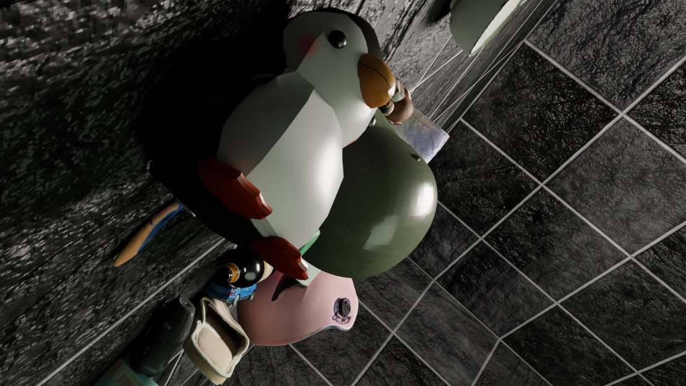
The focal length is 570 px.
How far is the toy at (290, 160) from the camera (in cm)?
41.6
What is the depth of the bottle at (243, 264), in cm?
86.4
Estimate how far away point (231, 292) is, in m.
0.915
